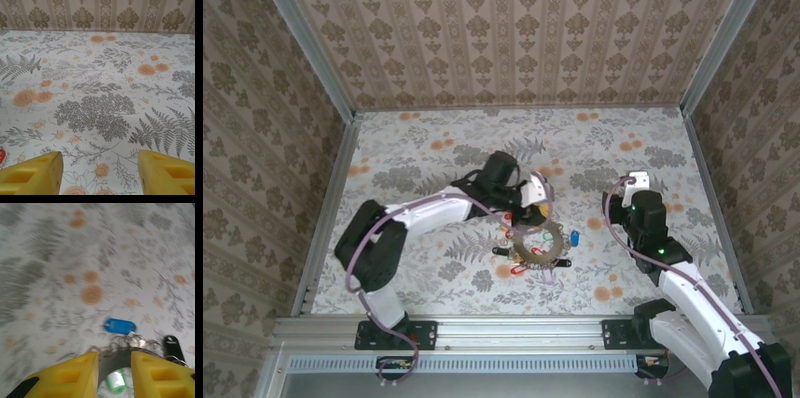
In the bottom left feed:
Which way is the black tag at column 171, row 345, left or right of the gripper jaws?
My answer: right.
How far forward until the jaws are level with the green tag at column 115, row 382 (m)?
0.065 meters in the pointing direction.
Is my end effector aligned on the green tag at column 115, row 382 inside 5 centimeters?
No
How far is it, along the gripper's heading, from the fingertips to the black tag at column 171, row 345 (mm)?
It's 103 millimeters.
